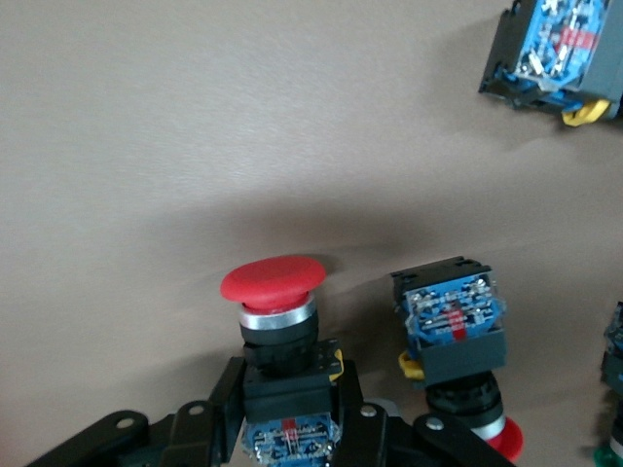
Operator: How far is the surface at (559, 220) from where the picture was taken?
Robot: About 16.1 centimeters
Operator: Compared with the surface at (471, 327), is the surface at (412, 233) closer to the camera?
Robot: No
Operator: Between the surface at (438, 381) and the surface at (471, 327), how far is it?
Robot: About 2.4 centimeters
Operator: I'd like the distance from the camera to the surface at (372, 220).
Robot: About 15.9 centimeters
